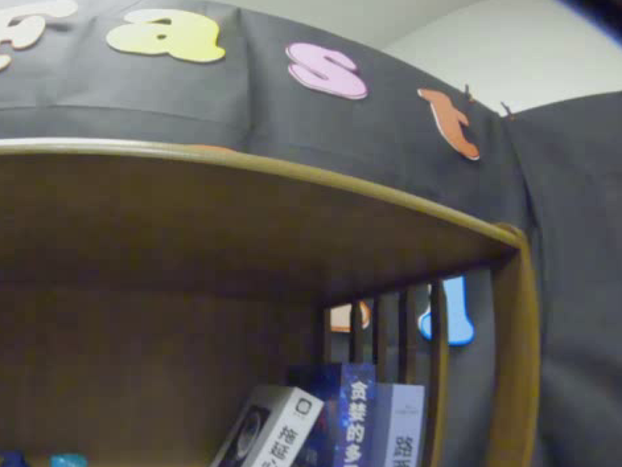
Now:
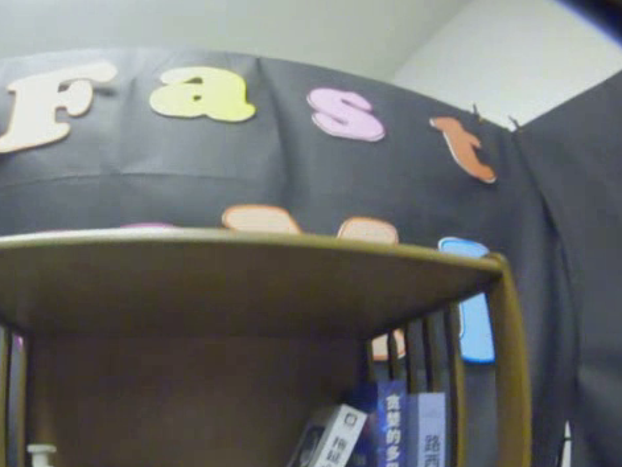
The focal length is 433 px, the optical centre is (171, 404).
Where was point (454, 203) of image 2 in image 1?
[435, 174]
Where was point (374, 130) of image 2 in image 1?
[356, 89]
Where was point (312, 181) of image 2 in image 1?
[278, 130]
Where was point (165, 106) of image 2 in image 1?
[124, 43]
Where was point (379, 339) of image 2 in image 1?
[341, 308]
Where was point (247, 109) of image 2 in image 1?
[216, 51]
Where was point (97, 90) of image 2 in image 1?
[50, 25]
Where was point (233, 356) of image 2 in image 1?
[163, 317]
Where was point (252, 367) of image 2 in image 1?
[186, 331]
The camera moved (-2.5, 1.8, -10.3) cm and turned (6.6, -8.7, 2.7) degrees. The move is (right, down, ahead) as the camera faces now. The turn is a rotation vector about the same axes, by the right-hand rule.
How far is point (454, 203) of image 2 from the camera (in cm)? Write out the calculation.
In image 1: (435, 174)
Lens distortion: too large to triangulate
Depth ≈ 76.0 cm
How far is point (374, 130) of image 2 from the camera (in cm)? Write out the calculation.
In image 1: (356, 89)
Lens distortion: too large to triangulate
Depth ≈ 77.3 cm
